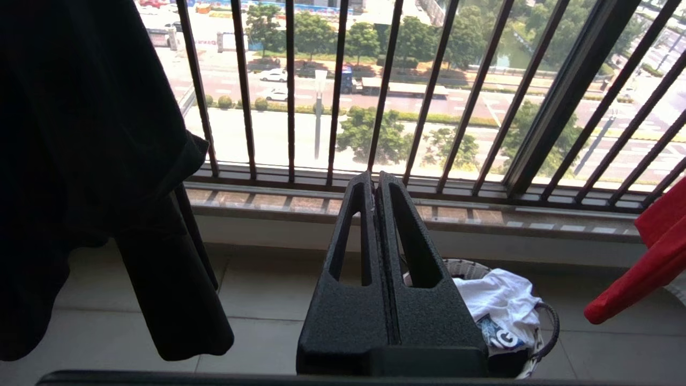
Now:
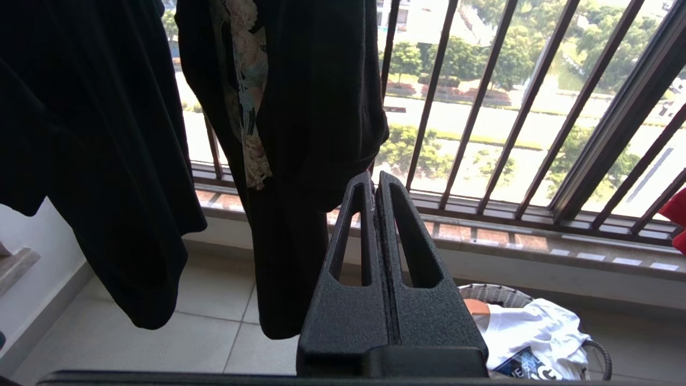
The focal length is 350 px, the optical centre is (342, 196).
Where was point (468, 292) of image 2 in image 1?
hidden
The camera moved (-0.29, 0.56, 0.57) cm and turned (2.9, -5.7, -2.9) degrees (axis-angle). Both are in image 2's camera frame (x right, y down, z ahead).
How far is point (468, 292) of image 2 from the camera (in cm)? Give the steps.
Match in image 1: hidden, so can't triangulate
Estimated depth ≈ 94.0 cm
